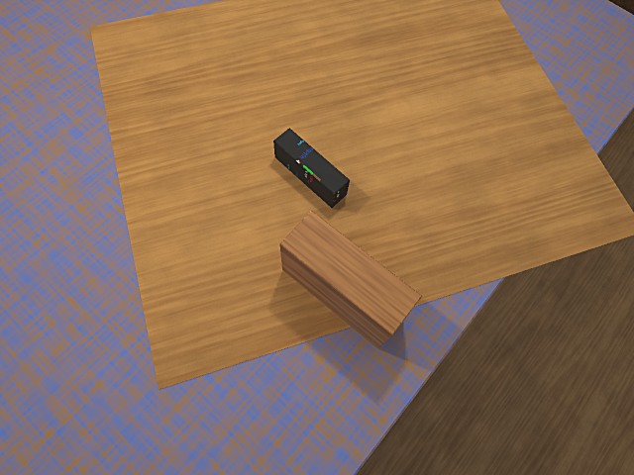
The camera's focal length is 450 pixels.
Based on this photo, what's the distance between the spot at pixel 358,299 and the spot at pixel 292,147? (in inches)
7.1
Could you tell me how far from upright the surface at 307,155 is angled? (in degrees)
90
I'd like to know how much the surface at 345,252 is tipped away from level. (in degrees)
0
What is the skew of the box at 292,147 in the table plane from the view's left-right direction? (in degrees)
45
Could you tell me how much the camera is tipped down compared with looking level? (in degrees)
68
